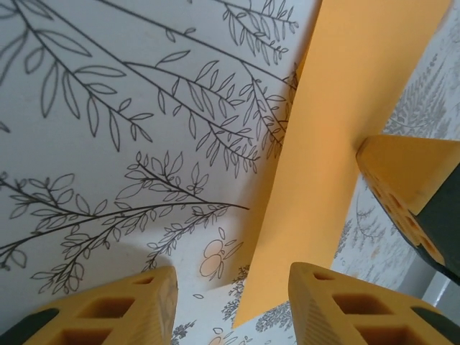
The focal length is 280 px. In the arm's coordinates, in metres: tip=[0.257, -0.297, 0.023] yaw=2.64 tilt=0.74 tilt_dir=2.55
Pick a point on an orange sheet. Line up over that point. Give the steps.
Orange sheet: at (368, 44)
Going straight down, the gripper lands at: (207, 255)
Gap right in the image ≈ 0.088 m
Gap up in the image ≈ 0.064 m
Image right, in the arm's axes = (cos(yaw), sin(yaw)) = (cos(2.64), sin(2.64)) = (-0.877, 0.481)
Image up, in the arm's axes = (-sin(yaw), cos(yaw)) = (-0.481, -0.877)
Move = gap right × image right + gap up × image up = 0.088 × (-0.877, 0.481) + 0.064 × (-0.481, -0.877) = (-0.108, -0.014) m
Target = tip + move = (0.257, -0.297) + (-0.108, -0.014) = (0.149, -0.311) m
Distance to move = √((-0.108)² + (-0.014)²) = 0.109 m
Lined up to begin with (within 0.02 m)? 0.109 ≥ 0.02, so no
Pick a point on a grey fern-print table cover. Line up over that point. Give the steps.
Grey fern-print table cover: at (144, 114)
Going straight down, the gripper lands at: (207, 255)
Gap right in the image ≈ -0.015 m
Gap up in the image ≈ 0.057 m
Image right, in the arm's axes = (cos(yaw), sin(yaw)) = (cos(2.64), sin(2.64)) = (-0.877, 0.481)
Image up, in the arm's axes = (-sin(yaw), cos(yaw)) = (-0.481, -0.877)
Move = gap right × image right + gap up × image up = -0.015 × (-0.877, 0.481) + 0.057 × (-0.481, -0.877) = (-0.014, -0.057) m
Target = tip + move = (0.257, -0.297) + (-0.014, -0.057) = (0.243, -0.354) m
Distance to move = √((-0.014)² + (-0.057)²) = 0.059 m
Lined up to begin with (within 0.02 m)? 0.059 ≥ 0.02, so no
